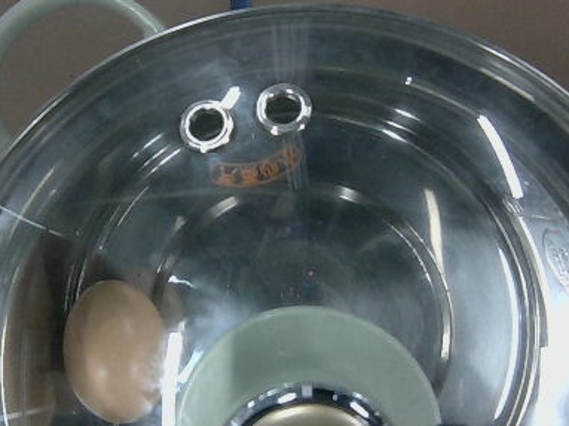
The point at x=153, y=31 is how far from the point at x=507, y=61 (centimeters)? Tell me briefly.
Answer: Looks like 12.5 cm.
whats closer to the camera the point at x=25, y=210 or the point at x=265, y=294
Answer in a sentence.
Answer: I'd say the point at x=25, y=210.
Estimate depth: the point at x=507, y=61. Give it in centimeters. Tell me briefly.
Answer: Estimated at 20.6 cm.
